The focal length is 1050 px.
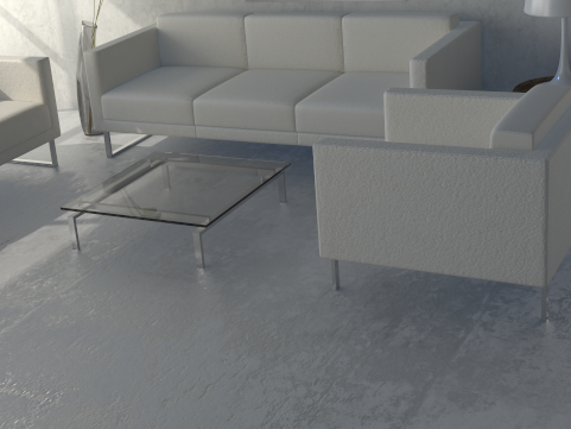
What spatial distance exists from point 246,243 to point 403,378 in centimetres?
128

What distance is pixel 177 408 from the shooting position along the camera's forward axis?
3260 mm

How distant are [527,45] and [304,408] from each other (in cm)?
276

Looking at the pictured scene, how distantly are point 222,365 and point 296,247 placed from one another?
3.19ft

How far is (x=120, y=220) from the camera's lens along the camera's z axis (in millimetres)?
4792

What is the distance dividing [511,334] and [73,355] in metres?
1.48

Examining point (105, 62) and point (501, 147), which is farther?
point (105, 62)

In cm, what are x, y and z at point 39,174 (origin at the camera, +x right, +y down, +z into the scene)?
(-131, -21, 551)

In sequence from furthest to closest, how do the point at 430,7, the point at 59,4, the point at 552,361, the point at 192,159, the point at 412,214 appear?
the point at 59,4 → the point at 430,7 → the point at 192,159 → the point at 412,214 → the point at 552,361

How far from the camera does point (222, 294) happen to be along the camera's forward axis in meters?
4.00

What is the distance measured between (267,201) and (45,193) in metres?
1.17

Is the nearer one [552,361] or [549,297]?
[552,361]

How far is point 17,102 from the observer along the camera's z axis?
17.9 ft

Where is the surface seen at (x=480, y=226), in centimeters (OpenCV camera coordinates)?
(63, 4, 353)

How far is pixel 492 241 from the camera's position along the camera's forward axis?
354 cm

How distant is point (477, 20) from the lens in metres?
5.37

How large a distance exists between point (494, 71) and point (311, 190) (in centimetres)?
120

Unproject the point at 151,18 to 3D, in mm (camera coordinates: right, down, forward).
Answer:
(-798, -1167, 6212)

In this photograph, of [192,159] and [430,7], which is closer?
[192,159]

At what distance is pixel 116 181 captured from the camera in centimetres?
473

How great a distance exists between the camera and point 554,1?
467 centimetres

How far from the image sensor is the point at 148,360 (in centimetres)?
355

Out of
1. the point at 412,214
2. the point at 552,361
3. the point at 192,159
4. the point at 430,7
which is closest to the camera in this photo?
the point at 552,361
